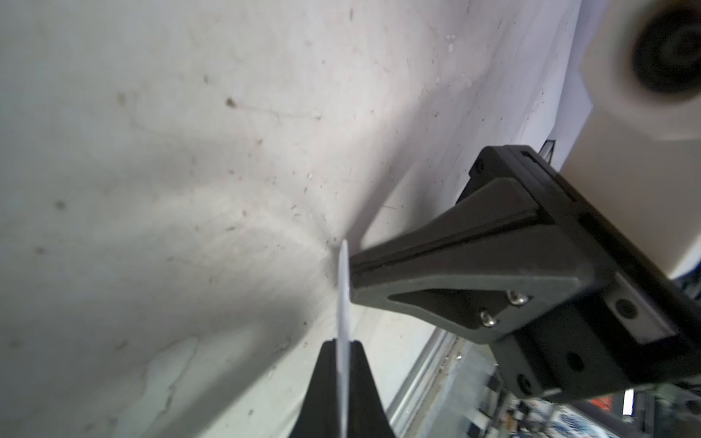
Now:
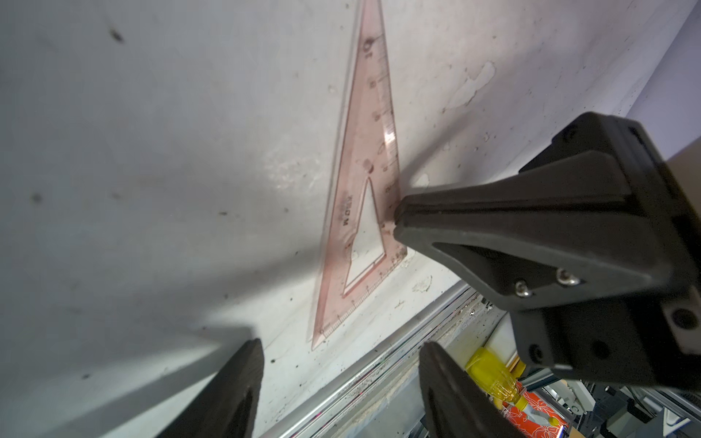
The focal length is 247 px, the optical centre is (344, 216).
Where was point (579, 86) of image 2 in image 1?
[449, 127]
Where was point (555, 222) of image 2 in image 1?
moved
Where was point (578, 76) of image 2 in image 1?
[434, 128]
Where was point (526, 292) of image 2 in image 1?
moved
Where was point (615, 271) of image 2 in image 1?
moved
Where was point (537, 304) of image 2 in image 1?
moved
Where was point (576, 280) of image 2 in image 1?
moved
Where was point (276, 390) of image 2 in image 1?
out of view
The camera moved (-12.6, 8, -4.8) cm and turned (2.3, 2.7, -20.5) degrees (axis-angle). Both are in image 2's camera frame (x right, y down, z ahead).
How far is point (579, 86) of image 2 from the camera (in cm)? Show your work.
In image 1: (449, 127)
Lens distortion: small, but non-square pixels can throw off triangulation
Depth by eye ~ 20.5 cm
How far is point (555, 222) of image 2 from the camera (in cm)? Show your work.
In image 1: it moved, so can't triangulate
Depth by eye ~ 8.7 cm
